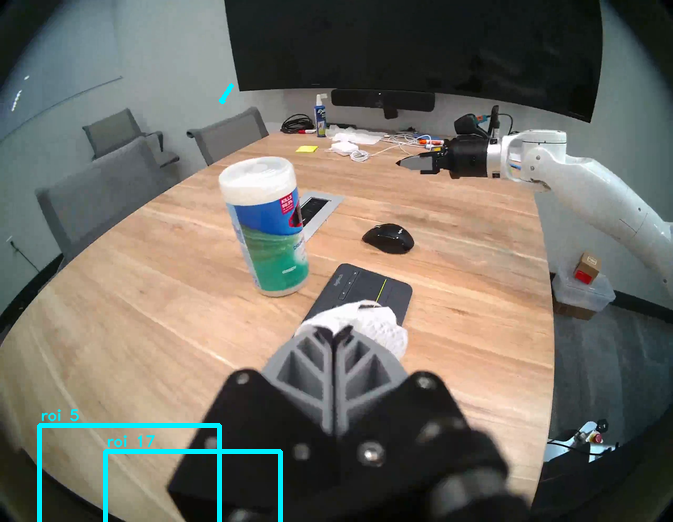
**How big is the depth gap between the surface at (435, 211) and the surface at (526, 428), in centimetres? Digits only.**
37.9

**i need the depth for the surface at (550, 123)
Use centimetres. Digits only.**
91.1

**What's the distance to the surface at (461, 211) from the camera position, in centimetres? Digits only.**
63.7

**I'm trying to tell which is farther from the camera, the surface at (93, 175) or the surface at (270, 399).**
surface at (93, 175)

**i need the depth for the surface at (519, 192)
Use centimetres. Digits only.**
71.9

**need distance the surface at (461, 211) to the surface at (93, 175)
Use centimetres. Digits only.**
117.0

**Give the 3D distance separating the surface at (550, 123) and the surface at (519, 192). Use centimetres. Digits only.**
55.5

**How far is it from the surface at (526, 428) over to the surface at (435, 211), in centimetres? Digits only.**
50.5

